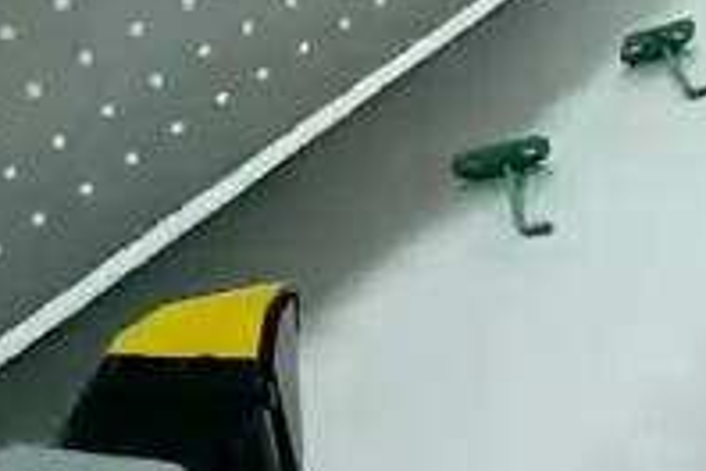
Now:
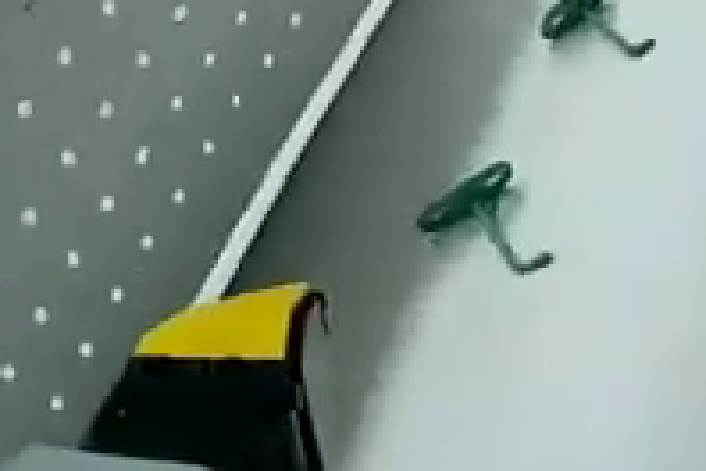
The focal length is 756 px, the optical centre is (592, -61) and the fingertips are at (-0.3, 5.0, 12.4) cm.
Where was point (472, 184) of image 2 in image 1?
[509, 147]
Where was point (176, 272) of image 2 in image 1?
[201, 158]
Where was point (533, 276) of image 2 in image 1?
[537, 240]
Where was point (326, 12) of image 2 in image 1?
[412, 4]
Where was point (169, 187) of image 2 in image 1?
[217, 90]
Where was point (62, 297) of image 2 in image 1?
[82, 135]
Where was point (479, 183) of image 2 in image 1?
[516, 150]
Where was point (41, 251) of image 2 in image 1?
[84, 90]
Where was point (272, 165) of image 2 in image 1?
[321, 110]
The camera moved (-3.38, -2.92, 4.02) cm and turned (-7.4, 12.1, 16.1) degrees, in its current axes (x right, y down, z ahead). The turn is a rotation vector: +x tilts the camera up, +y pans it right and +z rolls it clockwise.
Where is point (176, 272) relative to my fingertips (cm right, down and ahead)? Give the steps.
Match in image 1: (201, 158)
Lens distortion: too large to triangulate
Estimated depth ≈ 24.9 cm
Right of the camera ≈ -16.7 cm
Down from the camera ≈ 13.4 cm
From the fingertips = (right, down, depth) − fingertips = (-16.7, 13.4, 24.9) − (-0.3, 5.0, 12.4) = (-16.4, 8.4, 12.5) cm
Between the fingers? no
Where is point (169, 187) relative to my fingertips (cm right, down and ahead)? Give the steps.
Match in image 1: (217, 90)
Lens distortion: too large to triangulate
Estimated depth ≈ 25.1 cm
Right of the camera ≈ -16.6 cm
Down from the camera ≈ 9.7 cm
From the fingertips = (right, down, depth) − fingertips = (-16.6, 9.7, 25.1) − (-0.3, 5.0, 12.4) = (-16.3, 4.7, 12.7) cm
Between the fingers? no
